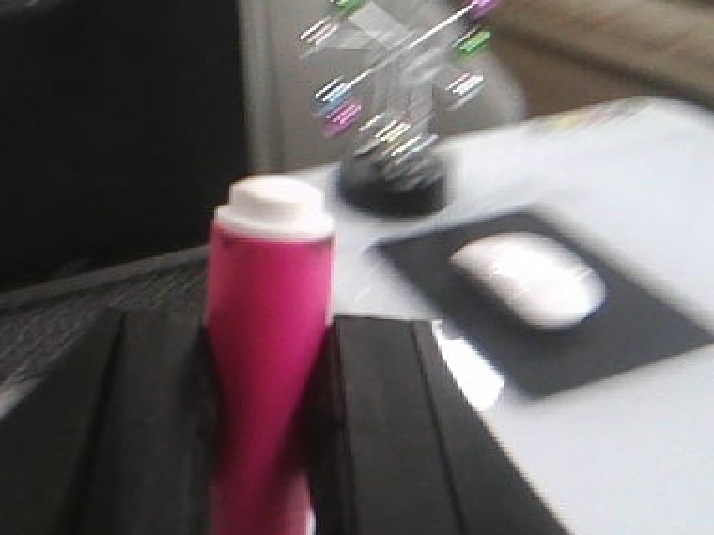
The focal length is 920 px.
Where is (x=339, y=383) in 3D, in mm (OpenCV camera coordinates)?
(-2, 12, 100)

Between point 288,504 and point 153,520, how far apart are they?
3.5cm

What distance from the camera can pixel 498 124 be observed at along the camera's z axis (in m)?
0.971

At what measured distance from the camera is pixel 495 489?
8.7 cm

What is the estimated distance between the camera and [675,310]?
673mm

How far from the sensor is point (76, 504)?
0.081m

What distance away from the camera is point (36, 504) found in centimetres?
7.5

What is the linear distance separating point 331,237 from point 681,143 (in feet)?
2.935

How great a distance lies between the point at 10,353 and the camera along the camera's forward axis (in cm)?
58.6

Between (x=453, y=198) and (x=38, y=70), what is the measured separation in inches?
14.90

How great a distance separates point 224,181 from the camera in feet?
2.272

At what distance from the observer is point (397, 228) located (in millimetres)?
766

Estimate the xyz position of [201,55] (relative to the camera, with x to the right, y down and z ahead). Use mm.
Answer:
(-112, -153, 650)

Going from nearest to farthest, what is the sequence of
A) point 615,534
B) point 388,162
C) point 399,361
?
point 399,361
point 615,534
point 388,162

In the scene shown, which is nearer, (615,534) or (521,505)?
(521,505)

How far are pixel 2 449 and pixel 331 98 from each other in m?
0.651

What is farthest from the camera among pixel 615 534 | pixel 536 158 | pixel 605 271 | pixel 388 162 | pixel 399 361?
pixel 536 158

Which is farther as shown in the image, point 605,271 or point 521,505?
point 605,271

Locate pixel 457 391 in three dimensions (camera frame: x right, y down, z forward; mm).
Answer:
(11, 13, 101)

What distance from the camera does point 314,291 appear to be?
10.5 centimetres

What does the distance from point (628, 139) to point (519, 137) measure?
4.11 inches

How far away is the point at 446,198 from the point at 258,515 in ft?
2.292

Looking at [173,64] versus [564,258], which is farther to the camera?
[564,258]
